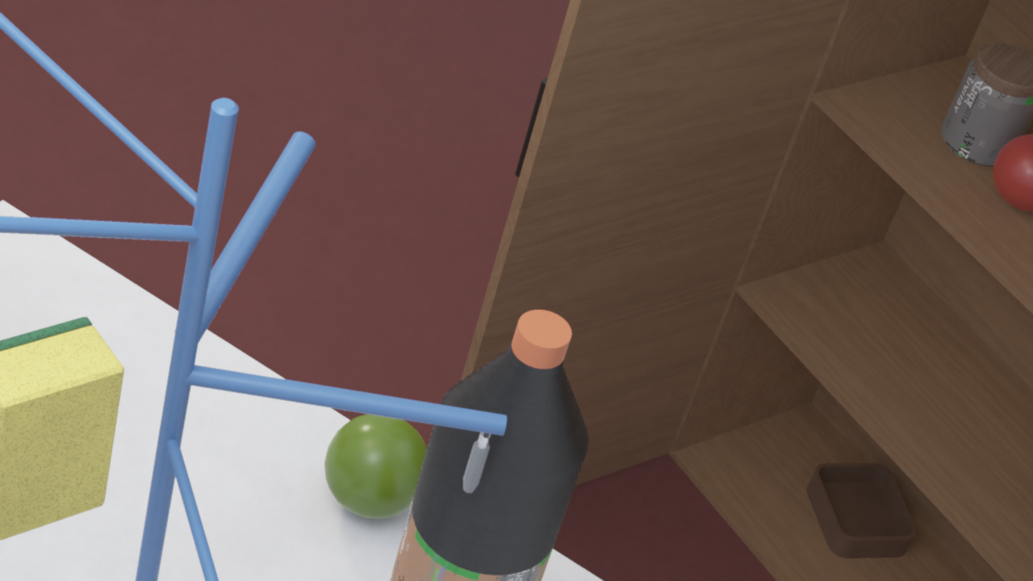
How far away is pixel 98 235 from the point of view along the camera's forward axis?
3.283 ft

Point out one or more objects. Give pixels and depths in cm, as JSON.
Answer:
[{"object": "bottle", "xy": [512, 472], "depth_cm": 118.1}]

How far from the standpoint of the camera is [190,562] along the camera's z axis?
1.391 metres

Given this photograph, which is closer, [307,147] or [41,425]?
[41,425]

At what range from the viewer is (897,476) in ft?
8.707

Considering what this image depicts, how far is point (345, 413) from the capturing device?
2.568 m

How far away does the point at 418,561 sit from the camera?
1.253m

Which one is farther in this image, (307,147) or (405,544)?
(405,544)

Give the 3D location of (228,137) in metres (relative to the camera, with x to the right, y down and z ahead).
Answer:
(-0.135, -0.072, 1.005)

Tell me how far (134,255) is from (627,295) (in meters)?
0.699

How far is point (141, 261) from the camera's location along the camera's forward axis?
2.685 metres

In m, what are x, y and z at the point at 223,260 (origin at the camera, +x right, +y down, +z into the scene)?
(-0.154, -0.016, 1.121)

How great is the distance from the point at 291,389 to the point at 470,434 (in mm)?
117

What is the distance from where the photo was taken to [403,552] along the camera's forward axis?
1.273 meters

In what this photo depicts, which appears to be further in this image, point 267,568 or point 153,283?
point 153,283

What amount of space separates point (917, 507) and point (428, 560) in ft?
4.919

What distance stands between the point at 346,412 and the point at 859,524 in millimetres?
638

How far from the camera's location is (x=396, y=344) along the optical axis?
8.780ft
